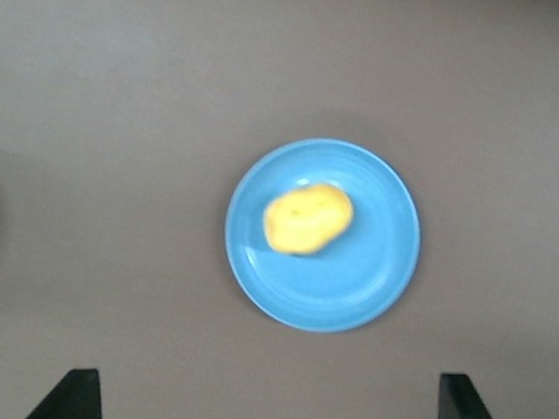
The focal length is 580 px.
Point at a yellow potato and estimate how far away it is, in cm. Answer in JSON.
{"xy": [307, 217], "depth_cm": 56.7}
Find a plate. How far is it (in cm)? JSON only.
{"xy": [336, 288], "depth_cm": 61.2}
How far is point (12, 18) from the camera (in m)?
0.630
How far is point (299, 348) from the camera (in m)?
0.622
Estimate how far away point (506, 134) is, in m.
0.612
